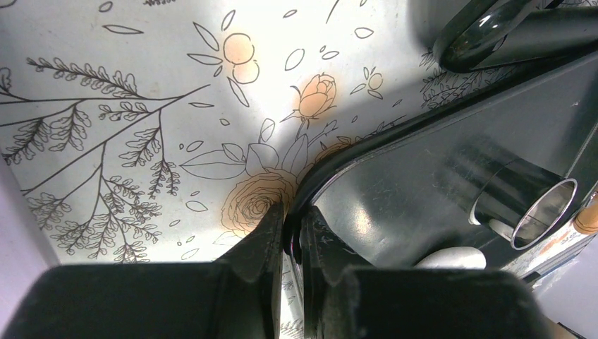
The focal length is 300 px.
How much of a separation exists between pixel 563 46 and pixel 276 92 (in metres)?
0.142

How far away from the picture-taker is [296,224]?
12.4cm

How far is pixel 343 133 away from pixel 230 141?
54 mm

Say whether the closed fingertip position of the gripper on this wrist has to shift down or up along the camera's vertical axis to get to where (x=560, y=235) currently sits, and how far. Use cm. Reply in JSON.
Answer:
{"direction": "down", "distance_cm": 8.3}

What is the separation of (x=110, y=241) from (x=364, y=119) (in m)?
0.119

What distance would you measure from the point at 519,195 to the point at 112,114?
262mm

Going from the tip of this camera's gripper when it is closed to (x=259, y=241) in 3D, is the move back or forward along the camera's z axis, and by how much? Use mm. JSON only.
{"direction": "back", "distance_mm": 57}

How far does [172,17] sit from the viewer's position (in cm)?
8.7

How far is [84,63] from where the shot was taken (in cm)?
8.3

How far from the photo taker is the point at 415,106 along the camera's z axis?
0.508 feet

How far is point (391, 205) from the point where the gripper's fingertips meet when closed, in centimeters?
7.5

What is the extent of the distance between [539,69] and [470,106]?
5.7 centimetres

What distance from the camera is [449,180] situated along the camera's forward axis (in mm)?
212

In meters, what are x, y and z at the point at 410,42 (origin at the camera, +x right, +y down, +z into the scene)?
(0.048, -0.057, 0.131)

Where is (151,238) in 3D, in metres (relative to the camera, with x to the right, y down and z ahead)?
(-0.062, 0.027, 0.125)

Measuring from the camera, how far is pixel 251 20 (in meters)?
0.097

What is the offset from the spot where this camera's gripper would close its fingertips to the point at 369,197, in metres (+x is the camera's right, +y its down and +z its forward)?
(0.042, -0.004, 0.028)

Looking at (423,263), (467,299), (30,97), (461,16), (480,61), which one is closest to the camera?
(467,299)

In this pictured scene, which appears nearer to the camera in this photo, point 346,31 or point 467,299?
point 467,299

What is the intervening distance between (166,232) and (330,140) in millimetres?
82

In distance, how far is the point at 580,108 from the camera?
0.248 m

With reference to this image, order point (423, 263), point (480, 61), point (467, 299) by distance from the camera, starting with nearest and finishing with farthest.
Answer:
point (467, 299)
point (480, 61)
point (423, 263)

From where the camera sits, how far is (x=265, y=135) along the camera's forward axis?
4.86 inches

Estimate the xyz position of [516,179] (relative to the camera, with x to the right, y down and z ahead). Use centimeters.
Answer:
(16.7, 0.5, 23.2)

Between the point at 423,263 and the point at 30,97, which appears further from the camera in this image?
the point at 423,263

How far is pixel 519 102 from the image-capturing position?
19.8cm

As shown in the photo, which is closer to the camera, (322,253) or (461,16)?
(322,253)
